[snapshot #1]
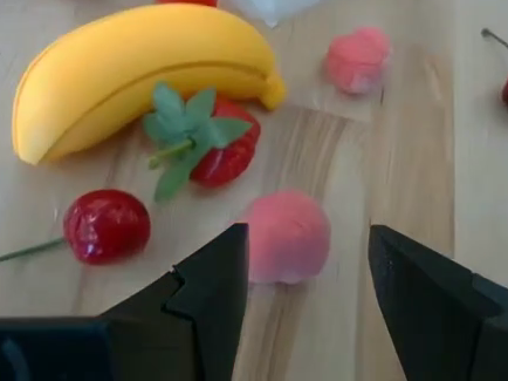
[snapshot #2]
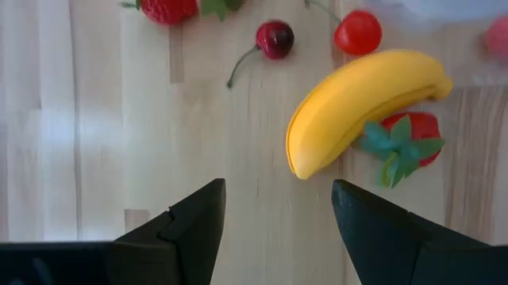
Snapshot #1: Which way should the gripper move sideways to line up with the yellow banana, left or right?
Left

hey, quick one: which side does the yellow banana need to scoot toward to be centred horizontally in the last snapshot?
Left

